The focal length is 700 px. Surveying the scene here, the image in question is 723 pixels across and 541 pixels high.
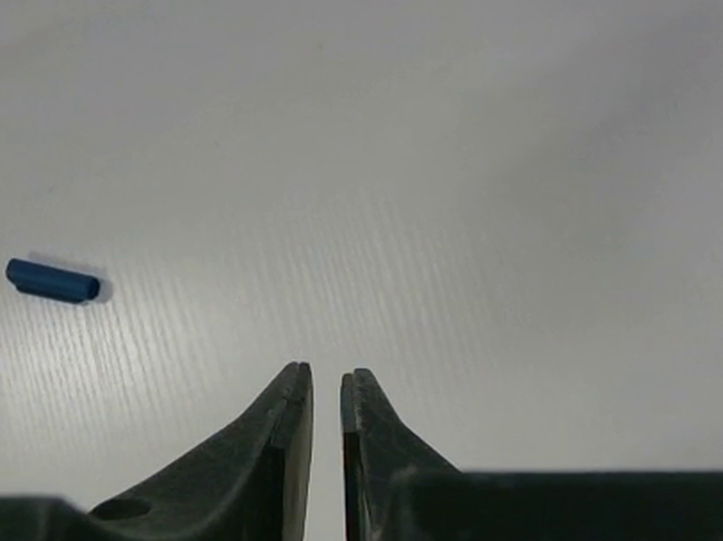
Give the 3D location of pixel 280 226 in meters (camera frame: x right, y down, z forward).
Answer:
(-0.034, -0.018, 0.298)

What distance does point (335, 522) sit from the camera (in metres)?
0.268

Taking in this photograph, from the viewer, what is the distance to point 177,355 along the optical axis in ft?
0.966

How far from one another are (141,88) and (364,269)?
13.8cm

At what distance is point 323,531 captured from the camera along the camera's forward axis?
0.880 ft

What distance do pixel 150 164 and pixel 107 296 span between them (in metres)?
0.062

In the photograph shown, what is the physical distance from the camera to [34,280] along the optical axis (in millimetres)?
305

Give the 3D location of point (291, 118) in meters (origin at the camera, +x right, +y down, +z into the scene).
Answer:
(-0.031, -0.066, 0.307)

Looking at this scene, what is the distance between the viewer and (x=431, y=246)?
284mm

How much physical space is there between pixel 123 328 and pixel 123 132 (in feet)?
0.298

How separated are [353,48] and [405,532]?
0.971ft

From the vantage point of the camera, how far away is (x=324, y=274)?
0.950 feet

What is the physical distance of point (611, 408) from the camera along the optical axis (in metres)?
0.259

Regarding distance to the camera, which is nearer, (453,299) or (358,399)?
(358,399)

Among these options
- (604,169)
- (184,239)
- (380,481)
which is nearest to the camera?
(380,481)

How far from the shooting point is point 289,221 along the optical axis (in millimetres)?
298

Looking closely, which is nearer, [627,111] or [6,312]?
[627,111]

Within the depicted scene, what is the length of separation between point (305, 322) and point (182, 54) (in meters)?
0.140

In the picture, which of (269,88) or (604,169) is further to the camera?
(269,88)

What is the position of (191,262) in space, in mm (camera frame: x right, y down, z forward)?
(-74, -3, 302)

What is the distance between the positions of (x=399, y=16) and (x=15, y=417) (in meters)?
0.243

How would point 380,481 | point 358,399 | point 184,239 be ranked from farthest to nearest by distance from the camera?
point 184,239
point 358,399
point 380,481

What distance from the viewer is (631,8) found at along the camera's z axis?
0.950ft
